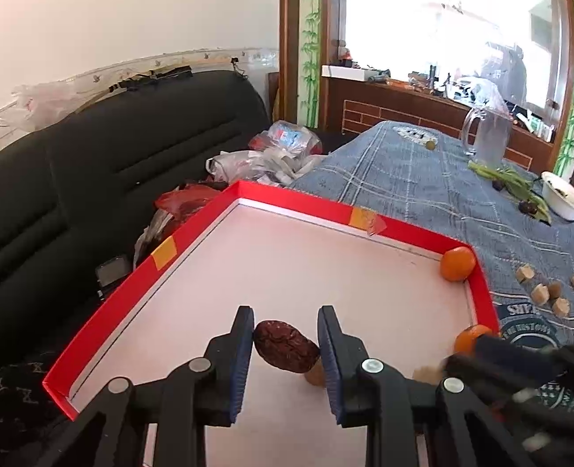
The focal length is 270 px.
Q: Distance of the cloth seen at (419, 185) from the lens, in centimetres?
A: 38.7 cm
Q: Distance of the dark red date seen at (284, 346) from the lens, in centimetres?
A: 10.3 cm
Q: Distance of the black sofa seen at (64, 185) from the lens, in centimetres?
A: 54.5 cm
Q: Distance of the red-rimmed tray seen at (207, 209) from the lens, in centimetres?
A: 23.7 cm
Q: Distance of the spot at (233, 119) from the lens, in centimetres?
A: 106.4 cm
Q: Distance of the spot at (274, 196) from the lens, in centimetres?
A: 27.9 cm
